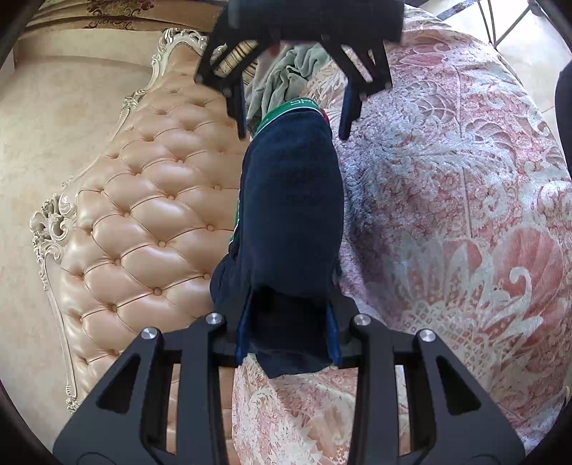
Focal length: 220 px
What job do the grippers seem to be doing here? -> They seem to be handling or folding a piece of dark navy cloth on a sofa.
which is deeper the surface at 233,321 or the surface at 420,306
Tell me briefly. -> Looks like the surface at 420,306.
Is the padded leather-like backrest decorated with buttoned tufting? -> Yes, it has a buttoned, tufted pattern.
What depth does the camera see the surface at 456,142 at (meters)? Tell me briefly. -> 0.097 m, roughly.
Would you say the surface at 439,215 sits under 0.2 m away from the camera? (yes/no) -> yes
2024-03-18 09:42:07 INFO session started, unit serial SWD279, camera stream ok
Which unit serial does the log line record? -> SWD279
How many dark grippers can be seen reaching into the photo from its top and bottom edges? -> There are two, one at the top and one at the bottom.
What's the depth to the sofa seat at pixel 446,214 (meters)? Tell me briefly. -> 0.101 m from the camera.
